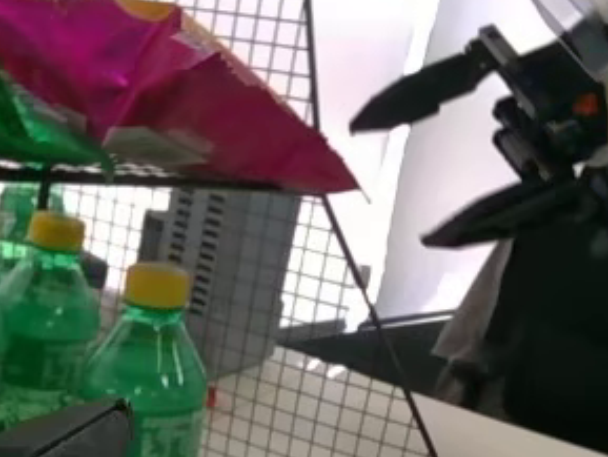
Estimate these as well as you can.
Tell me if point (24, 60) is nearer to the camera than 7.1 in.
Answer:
No
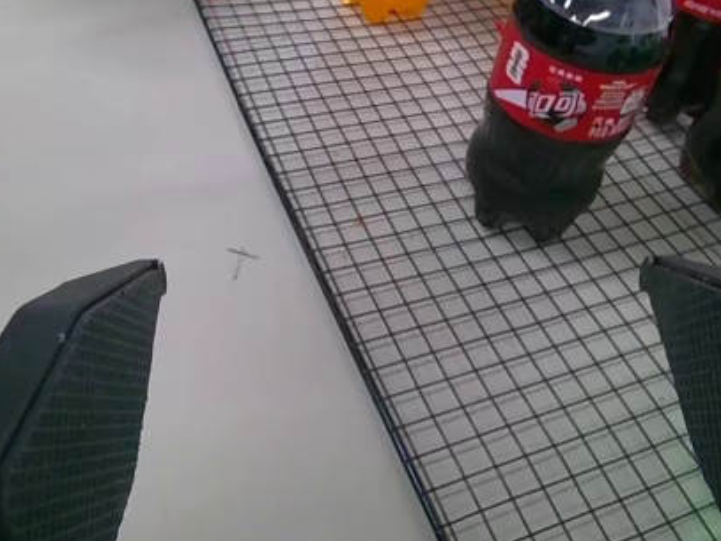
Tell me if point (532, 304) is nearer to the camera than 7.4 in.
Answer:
No
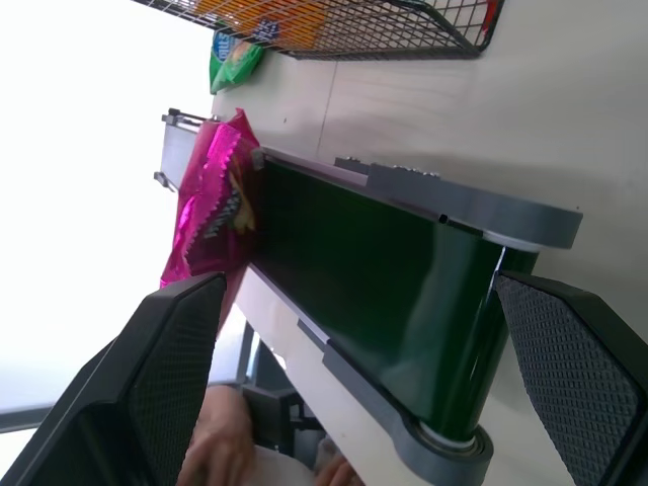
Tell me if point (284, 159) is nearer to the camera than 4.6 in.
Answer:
No
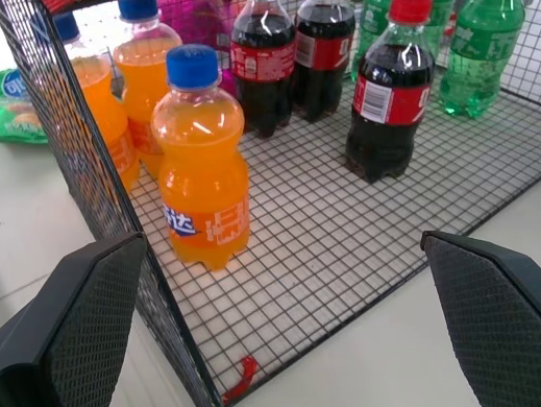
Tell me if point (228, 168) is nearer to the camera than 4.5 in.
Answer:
No
